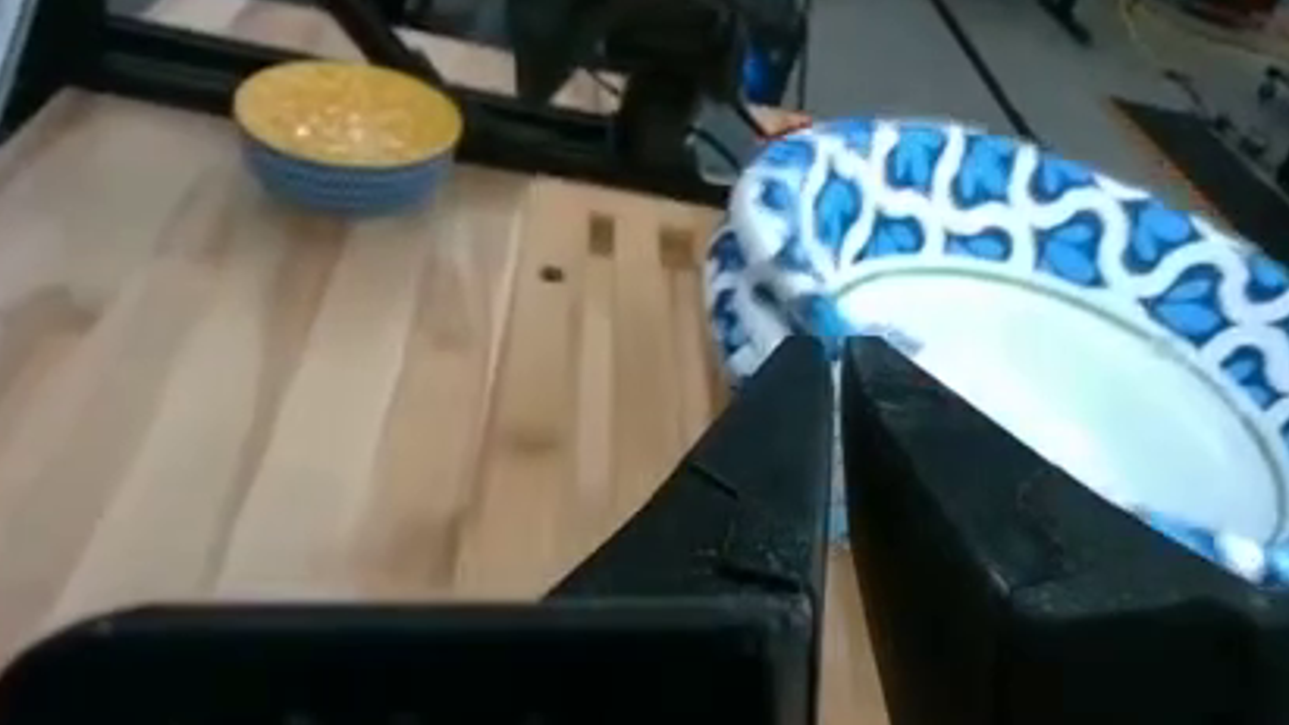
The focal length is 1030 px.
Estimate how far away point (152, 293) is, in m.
0.493
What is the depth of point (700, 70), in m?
0.669
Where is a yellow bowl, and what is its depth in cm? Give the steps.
Position in the image: (346, 114)
Endpoints: (236, 106), (458, 123)
Size in the image = sqrt((458 - 236)^2 + (123 - 106)^2) = 223 px
Physical size: about 11.9 cm
Distance = focal length * physical size / size in the image = 1030 * 11.9 / 223 = 55.0 cm
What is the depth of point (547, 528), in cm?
43.6
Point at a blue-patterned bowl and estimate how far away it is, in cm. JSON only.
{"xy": [1155, 359], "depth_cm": 31.3}
